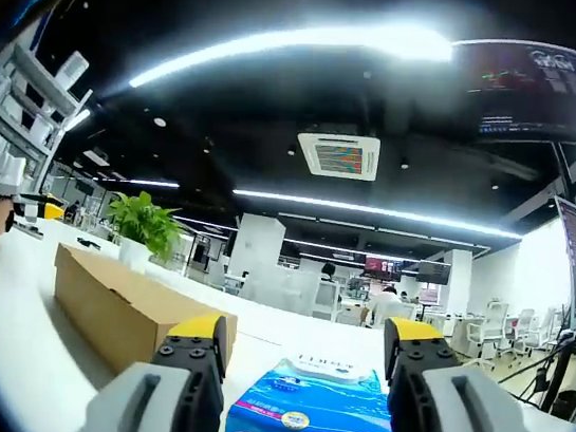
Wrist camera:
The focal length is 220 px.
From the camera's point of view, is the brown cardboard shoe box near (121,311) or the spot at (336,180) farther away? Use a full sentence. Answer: Measured from the camera, the farther of the spot at (336,180) and the brown cardboard shoe box near (121,311) is the spot at (336,180).
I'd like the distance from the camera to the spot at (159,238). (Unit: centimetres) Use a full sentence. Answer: The camera sees the spot at (159,238) at a depth of 80 centimetres.
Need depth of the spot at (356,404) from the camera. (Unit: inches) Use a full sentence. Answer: The spot at (356,404) lies at roughly 6 inches from the camera.
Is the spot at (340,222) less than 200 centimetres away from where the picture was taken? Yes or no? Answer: No.
